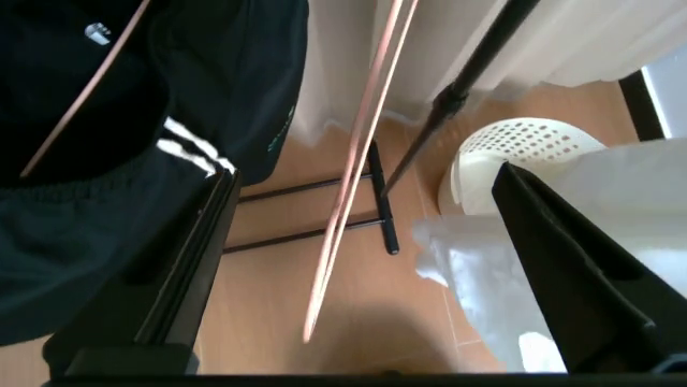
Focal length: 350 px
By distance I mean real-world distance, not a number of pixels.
**Could you work out the distance between the point at (283,231) and the point at (121,201)? Roughly is fine. Don't use digits.**
ninety-five centimetres

**Could you work out the distance between the point at (29,240) and the point at (391,368)? Roughly is fine. Don't use digits.**
one hundred eleven centimetres

**Could you work out the distance between the point at (470,182) and the point at (308,217)? Roughly is fine. Don't use digits.**
fifty-eight centimetres

**the depth at the point at (470,182)? Roughly is fine. Don't use digits.**
one hundred twenty-four centimetres

**Figure out whether the point at (391,368) or the point at (121,201) is nearer the camera.**
the point at (121,201)

**Depth reading at the point at (29,240)? Roughly is fine. Don't use digits.**
twenty-five centimetres

**How far off is the point at (308,217) from whoever took this picture? Roughly is fine. Don't use digits.**
one hundred twenty-four centimetres

**i need the depth for the point at (283,231)
Roughly is fine. Don't use digits.**
one hundred twenty-three centimetres

